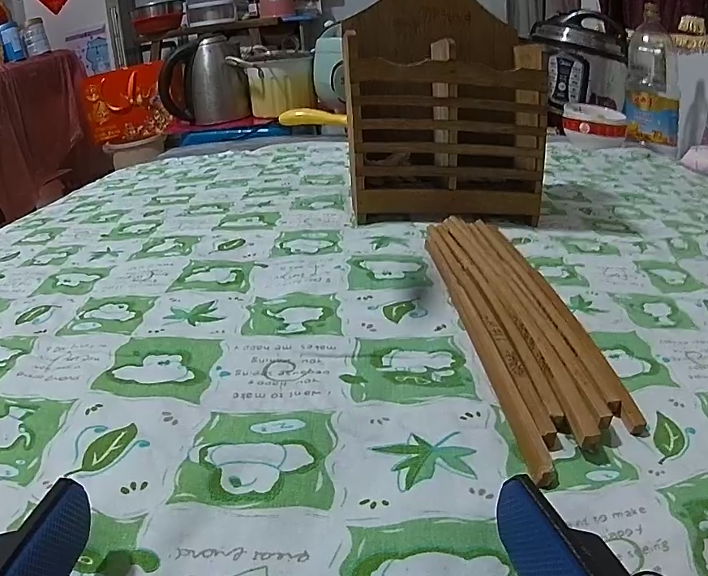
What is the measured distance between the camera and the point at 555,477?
0.130 meters

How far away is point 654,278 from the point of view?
270 mm

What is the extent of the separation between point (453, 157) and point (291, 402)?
0.239 metres

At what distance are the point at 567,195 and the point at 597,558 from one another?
1.402 feet

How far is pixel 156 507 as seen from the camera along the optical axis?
11.4 centimetres

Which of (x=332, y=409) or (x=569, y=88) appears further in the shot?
(x=569, y=88)

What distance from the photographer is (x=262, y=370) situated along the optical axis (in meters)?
0.179

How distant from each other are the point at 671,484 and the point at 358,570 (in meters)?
0.100

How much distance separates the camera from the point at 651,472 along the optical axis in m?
0.128

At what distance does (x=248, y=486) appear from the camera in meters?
0.124

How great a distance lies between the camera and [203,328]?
21.0cm

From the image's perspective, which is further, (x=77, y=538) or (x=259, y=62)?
(x=259, y=62)

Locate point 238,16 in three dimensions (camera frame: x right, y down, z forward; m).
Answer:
(-0.499, -1.287, 2.049)

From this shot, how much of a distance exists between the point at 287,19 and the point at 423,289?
210.1cm

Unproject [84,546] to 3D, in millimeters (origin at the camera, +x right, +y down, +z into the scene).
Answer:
(-66, 64, 99)

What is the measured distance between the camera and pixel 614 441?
14.5cm

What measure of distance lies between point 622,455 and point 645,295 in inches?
5.72

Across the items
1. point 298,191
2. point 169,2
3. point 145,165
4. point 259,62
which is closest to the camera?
point 298,191

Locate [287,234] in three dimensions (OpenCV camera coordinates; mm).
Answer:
(-43, -35, 323)

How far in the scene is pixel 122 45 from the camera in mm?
2120

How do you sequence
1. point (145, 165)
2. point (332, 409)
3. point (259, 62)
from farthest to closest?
point (259, 62), point (145, 165), point (332, 409)

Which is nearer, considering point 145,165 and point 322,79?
point 145,165

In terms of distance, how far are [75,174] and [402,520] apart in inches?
90.75
